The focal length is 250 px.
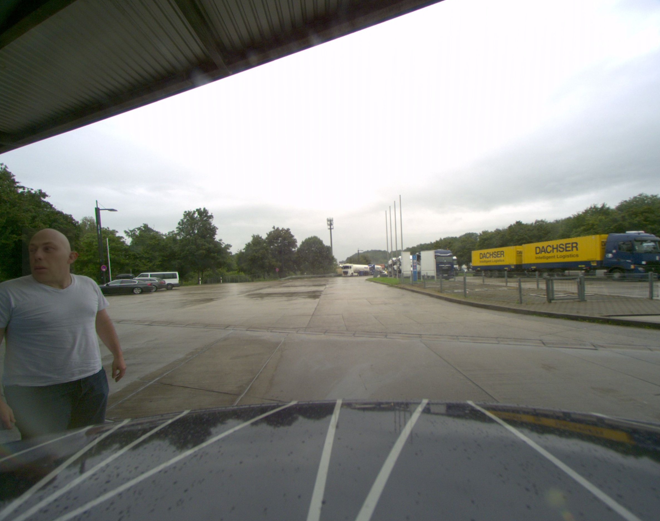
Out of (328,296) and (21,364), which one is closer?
(21,364)

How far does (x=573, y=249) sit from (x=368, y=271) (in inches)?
2264

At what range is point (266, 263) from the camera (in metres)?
55.7

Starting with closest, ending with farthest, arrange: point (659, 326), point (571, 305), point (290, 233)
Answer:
point (659, 326)
point (571, 305)
point (290, 233)

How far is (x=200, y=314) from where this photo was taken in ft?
34.7

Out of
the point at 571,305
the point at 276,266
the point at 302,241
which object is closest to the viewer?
the point at 571,305

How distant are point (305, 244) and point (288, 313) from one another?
57.0 metres

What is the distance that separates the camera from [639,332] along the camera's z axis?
5.40m

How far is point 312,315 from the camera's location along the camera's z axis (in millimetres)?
9418

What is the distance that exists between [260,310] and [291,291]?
423 inches

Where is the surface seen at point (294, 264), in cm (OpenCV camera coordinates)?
(-828, 107, 6026)

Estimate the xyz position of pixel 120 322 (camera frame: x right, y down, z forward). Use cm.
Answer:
(-760, 225, 940)

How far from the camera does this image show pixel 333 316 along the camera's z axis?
916cm

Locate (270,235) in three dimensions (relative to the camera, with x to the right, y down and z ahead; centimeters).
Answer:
(-1355, -548, 5904)

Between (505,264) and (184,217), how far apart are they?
157 ft

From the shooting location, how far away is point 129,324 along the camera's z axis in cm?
892

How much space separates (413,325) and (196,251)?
42052 millimetres

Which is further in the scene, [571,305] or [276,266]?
[276,266]

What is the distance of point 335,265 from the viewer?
73967mm

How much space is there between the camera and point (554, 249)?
24.9 metres

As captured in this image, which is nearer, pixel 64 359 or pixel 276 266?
pixel 64 359

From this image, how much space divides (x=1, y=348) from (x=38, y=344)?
0.13m

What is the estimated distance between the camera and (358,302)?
12483 millimetres
